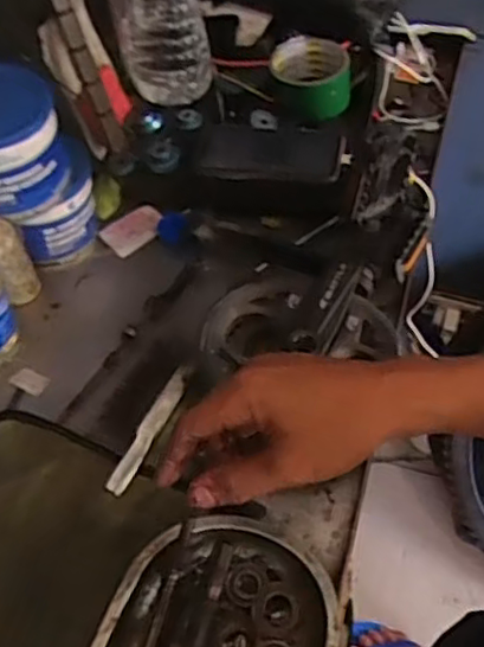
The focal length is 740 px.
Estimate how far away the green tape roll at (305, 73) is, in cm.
82.5
